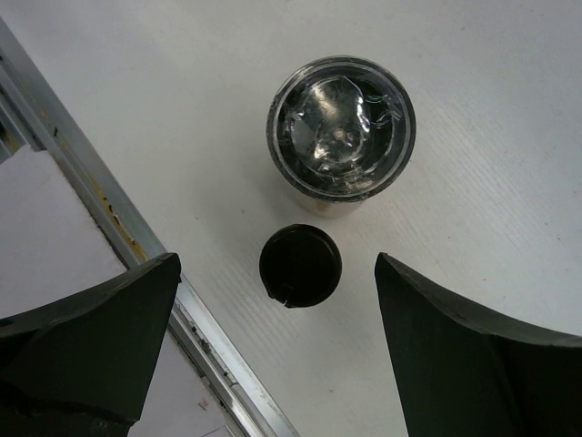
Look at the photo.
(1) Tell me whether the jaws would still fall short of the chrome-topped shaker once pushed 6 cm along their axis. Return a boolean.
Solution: false
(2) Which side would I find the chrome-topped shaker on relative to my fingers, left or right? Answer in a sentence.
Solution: That's right.
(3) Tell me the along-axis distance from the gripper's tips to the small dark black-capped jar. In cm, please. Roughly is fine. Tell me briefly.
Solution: 1 cm more.
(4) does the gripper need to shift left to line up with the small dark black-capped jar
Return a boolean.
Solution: false
